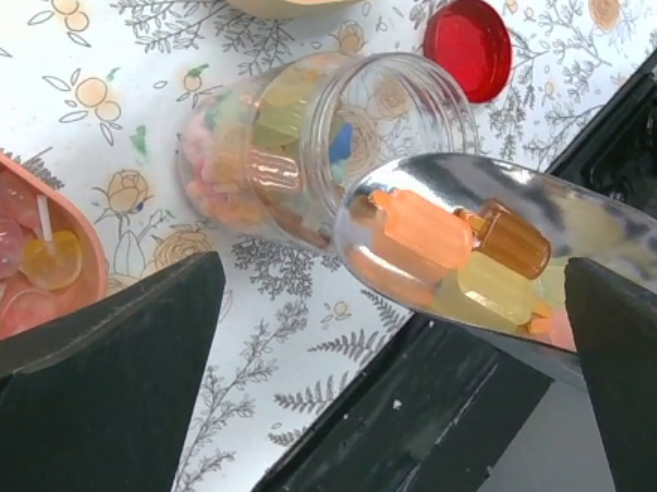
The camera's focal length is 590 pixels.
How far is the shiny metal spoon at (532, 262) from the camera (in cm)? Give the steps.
Real size ~ 4.9 cm
Opposite edges: (514, 335), (553, 178)
Size in pixels = sqrt((553 - 514)**2 + (335 - 178)**2) = 162 px
Depth = focal length * real size / size in pixels = 590 * 4.9 / 162 = 17.8 cm
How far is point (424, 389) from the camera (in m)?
0.361
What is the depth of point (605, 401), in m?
0.120
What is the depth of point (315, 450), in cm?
31.5
